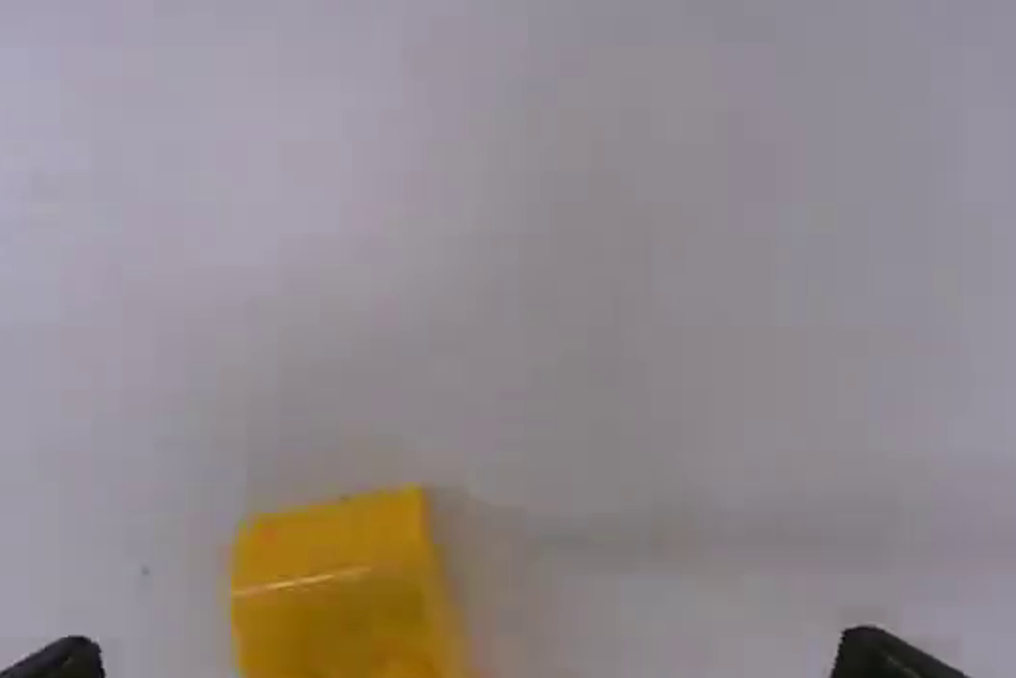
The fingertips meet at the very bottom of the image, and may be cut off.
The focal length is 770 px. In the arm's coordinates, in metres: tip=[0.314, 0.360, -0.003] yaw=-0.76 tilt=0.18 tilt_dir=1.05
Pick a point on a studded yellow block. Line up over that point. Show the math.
Studded yellow block: pixel (350, 649)
Going straight down, the gripper lands at: (480, 558)
Gap right in the image ~ -0.017 m
Gap up in the image ~ -0.004 m
Image right, in the arm's axes = (cos(yaw), sin(yaw)) = (cos(-0.76), sin(-0.76)) = (0.725, -0.689)
Image up, in the arm's axes = (-sin(yaw), cos(yaw)) = (0.689, 0.725)
Move = gap right * image right + gap up * image up = -0.017 * (0.725, -0.689) + (-0.004) * (0.689, 0.725) = (-0.015, 0.009) m
Target = tip + move = (0.314, 0.360) + (-0.015, 0.009) = (0.299, 0.369) m
Length of the move = sqrt((-0.015)**2 + 0.009**2) = 0.017 m
Lined up before moving (within 0.02 m)? 0.017 < 0.02, so yes
